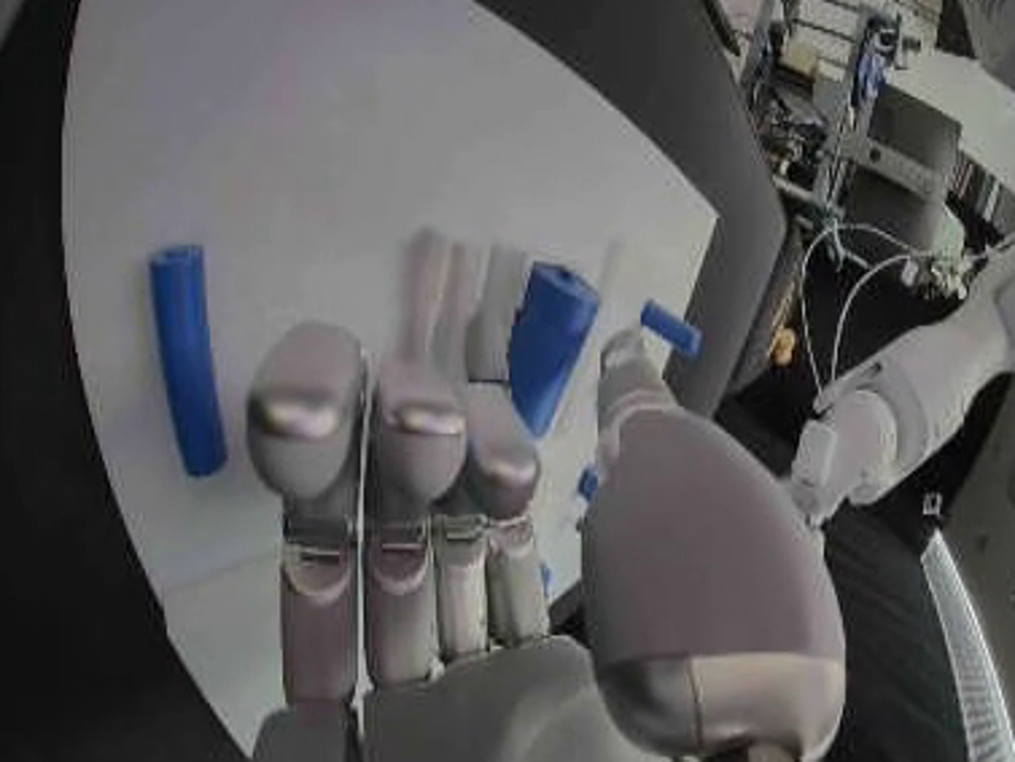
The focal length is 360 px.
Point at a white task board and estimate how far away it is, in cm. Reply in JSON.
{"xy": [284, 98], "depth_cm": 6.4}
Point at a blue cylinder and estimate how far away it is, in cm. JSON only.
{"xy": [555, 313], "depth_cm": 14.0}
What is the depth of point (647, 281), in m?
0.238
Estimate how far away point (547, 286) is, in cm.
13.6
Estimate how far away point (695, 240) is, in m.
0.273
